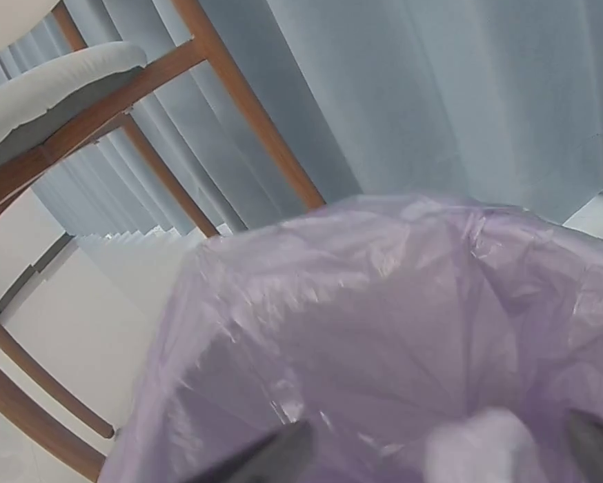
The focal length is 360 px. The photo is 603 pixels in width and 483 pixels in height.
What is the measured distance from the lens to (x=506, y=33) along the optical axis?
10.38 inches

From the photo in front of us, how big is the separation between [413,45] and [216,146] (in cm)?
40.3

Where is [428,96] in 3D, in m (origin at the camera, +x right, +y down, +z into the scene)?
(0.146, -0.180, 0.404)

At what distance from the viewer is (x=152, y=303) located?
0.961m

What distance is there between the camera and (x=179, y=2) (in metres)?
0.355

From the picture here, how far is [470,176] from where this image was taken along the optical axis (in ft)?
1.473

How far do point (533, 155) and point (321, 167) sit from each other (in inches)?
13.19

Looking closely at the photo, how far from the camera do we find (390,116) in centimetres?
42.4

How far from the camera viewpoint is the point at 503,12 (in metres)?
0.254

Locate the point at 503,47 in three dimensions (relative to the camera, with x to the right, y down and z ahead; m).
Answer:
(0.176, -0.187, 0.273)

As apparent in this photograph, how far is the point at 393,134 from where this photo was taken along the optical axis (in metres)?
0.436

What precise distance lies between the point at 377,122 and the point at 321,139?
131mm

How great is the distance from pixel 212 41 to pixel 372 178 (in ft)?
0.851

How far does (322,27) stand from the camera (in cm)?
37.5

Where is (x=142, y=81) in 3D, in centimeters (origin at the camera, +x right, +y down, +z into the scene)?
(-19.4, -17.7, 40.8)

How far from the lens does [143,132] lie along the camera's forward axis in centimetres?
74.6
